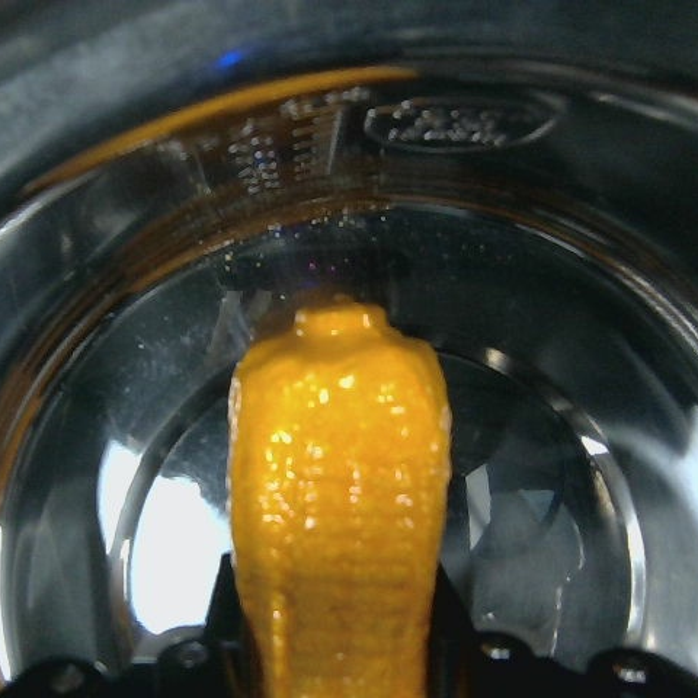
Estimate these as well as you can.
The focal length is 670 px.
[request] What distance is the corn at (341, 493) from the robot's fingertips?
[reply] Distance is 1.9 inches.
